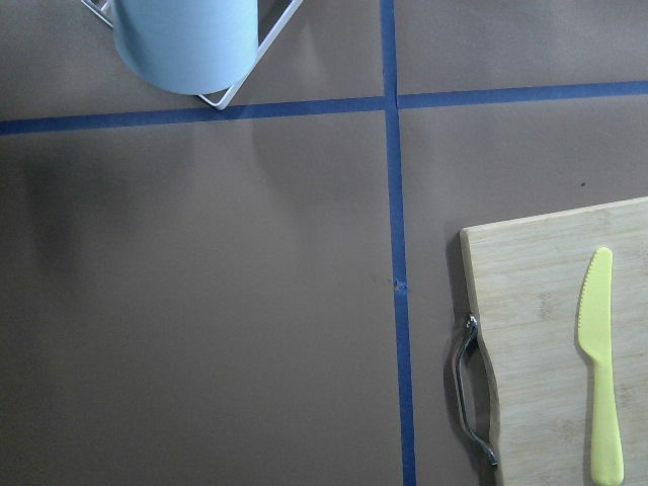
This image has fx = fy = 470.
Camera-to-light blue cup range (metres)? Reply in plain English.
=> It's about 0.218m away.
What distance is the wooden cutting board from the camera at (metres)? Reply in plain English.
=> 0.333m.
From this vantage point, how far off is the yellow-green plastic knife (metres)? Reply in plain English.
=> Looks like 0.335m.
